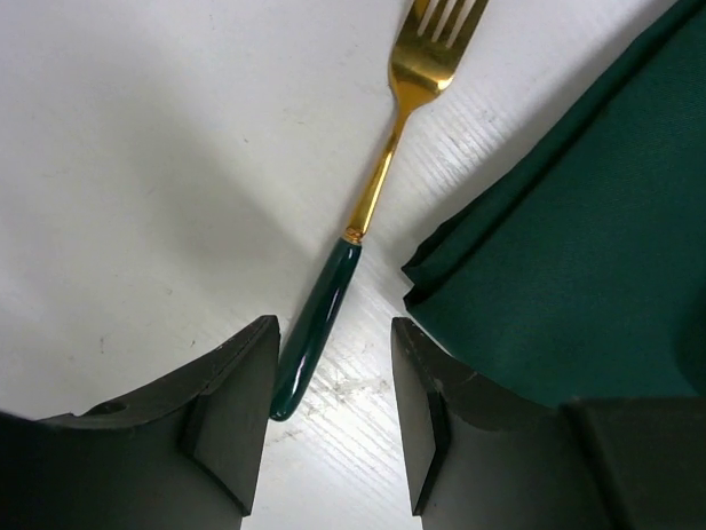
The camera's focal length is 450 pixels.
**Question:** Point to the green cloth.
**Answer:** (585, 222)

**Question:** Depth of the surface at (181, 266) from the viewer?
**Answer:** 16.8 cm.

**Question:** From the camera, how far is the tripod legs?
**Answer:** No tripod legs visible.

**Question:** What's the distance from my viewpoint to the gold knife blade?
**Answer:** No gold knife blade visible.

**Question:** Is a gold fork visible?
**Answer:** Yes.

